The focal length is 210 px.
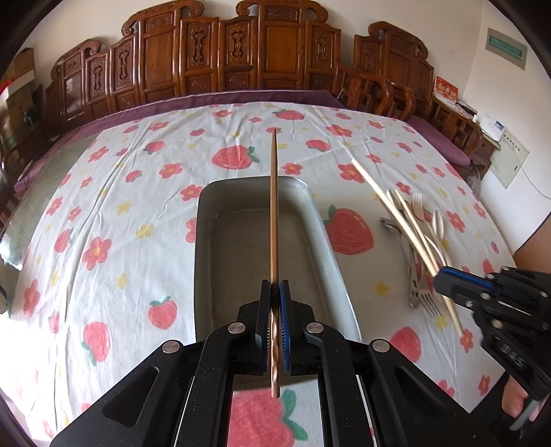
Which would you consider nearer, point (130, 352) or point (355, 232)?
point (130, 352)

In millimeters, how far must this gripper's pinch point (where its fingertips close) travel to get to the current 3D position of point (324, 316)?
99

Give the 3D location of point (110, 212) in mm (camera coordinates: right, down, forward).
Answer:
(-263, -35, 261)

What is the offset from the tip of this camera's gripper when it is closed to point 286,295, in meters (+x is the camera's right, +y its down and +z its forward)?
(0.006, -0.004, -0.027)

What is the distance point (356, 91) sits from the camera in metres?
0.796

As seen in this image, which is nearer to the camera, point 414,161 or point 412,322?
point 412,322

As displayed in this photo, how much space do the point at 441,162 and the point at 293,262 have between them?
573 millimetres

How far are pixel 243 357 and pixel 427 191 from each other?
0.454 metres

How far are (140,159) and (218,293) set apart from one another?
0.332 metres

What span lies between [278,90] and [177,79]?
0.585 metres

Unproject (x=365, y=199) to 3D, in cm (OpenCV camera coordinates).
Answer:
(14.3, -5.5, 31.1)

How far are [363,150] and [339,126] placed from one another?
119 mm

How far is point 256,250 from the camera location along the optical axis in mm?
242

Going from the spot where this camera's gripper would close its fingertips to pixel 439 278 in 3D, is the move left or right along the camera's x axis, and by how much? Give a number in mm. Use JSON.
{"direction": "right", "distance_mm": 128}

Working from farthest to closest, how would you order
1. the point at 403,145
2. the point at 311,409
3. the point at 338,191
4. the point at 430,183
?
the point at 403,145 > the point at 430,183 > the point at 338,191 > the point at 311,409

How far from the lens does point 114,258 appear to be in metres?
0.217

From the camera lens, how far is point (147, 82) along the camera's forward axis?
0.825 metres

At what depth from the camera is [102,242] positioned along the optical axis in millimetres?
229

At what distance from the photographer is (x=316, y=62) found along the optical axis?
35.68 inches

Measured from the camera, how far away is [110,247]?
22.6 centimetres

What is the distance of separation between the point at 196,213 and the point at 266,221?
0.096 meters

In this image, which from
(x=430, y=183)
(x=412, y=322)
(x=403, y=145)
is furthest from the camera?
(x=403, y=145)

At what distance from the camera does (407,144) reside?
478 mm

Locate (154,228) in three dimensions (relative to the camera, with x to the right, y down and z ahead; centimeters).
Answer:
(-16.1, -0.7, 25.0)

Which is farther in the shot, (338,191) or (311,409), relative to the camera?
(338,191)

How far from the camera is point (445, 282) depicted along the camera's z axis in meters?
0.121

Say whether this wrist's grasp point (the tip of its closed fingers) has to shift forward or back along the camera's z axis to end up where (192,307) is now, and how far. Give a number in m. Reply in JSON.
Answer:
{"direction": "forward", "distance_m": 0.065}
